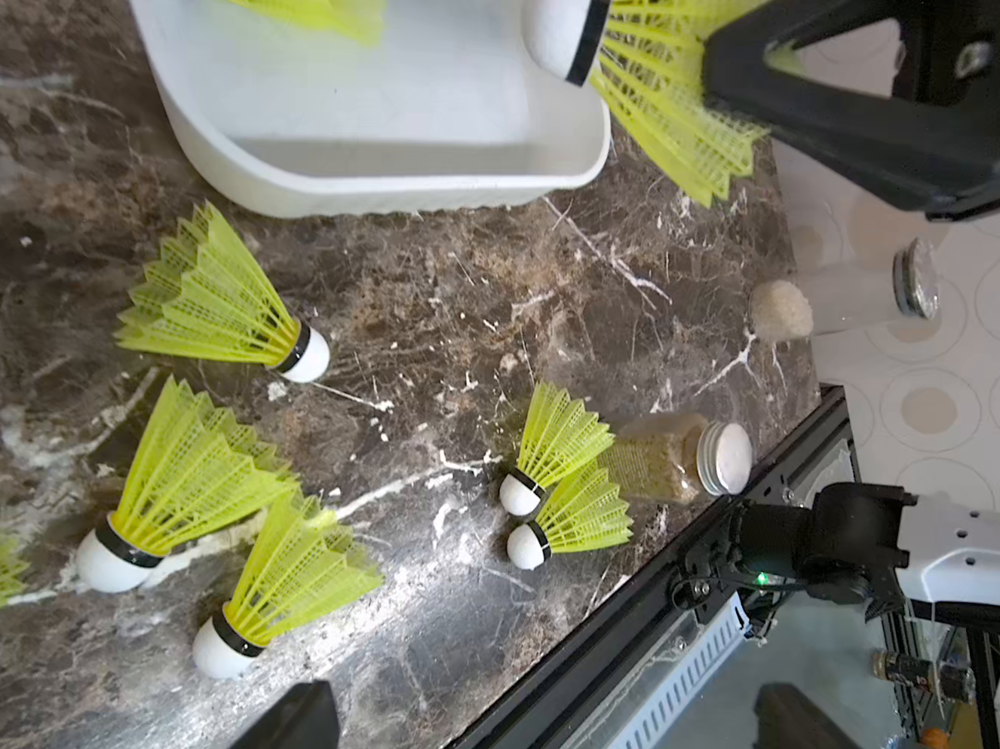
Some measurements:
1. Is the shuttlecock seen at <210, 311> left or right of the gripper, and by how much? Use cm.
Left by 13.0 cm.
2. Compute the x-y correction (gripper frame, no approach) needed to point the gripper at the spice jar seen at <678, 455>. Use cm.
Right by 8.6 cm, down by 7.6 cm.
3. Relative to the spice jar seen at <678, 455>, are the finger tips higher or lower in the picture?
Lower.
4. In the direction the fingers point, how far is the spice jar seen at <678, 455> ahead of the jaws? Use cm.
21.4 cm.
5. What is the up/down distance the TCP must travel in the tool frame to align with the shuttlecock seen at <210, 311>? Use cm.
Up by 3.4 cm.
